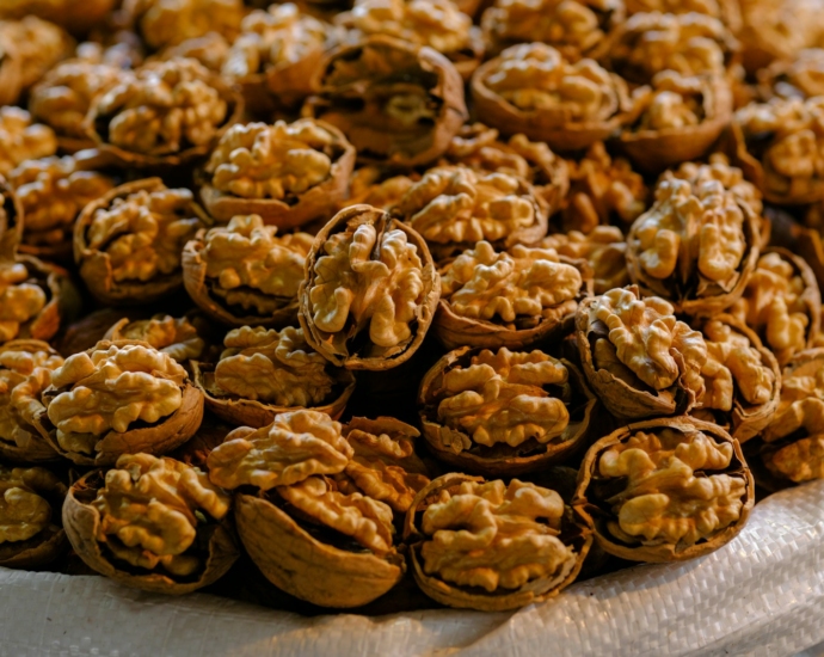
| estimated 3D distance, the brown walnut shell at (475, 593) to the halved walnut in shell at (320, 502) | 38 mm |
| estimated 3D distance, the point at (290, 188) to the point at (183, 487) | 89 mm |
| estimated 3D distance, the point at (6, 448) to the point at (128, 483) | 44 mm |
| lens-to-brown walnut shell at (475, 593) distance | 255 mm |
